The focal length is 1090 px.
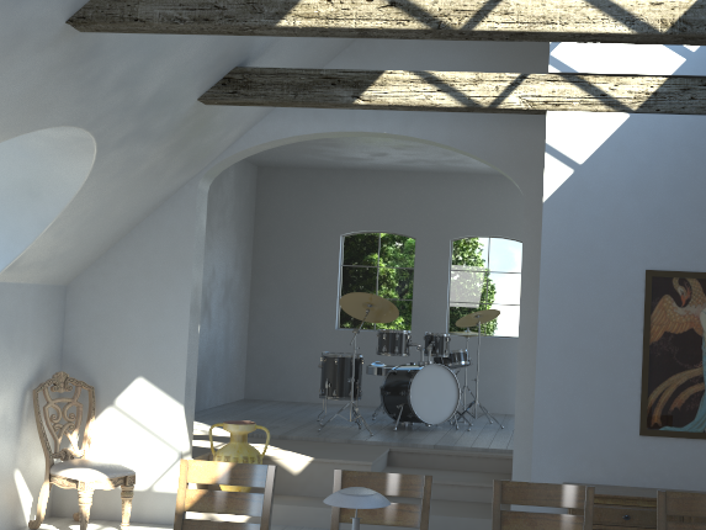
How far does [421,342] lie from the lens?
13.5 m

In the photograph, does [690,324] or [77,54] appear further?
[690,324]

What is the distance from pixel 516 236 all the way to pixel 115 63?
26.0 feet

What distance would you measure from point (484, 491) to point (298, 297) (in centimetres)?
521

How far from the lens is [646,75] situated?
22.7 feet

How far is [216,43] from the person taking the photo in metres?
6.90

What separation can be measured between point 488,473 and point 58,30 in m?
5.83

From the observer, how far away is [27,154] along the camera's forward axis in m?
7.22

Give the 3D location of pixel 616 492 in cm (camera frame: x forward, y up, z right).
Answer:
(655, -138, 160)

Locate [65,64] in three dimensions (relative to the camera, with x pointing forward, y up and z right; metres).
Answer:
(5.88, 1.05, -1.50)

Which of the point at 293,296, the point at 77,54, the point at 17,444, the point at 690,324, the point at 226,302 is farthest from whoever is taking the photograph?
the point at 293,296

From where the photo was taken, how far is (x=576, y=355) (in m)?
6.89

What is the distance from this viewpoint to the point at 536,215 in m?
8.23

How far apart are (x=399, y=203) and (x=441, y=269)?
98 centimetres

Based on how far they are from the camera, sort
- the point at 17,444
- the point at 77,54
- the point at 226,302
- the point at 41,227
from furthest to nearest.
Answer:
the point at 226,302
the point at 17,444
the point at 41,227
the point at 77,54

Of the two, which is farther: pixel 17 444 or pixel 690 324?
pixel 17 444

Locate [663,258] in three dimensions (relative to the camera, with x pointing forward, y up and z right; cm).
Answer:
(681, 4, 197)

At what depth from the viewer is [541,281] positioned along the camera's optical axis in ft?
22.8

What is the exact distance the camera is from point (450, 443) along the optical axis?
1027 cm

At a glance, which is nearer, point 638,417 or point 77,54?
point 77,54

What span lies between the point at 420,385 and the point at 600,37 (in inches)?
255

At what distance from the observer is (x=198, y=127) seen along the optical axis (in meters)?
7.91

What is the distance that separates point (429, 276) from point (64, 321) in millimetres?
5671
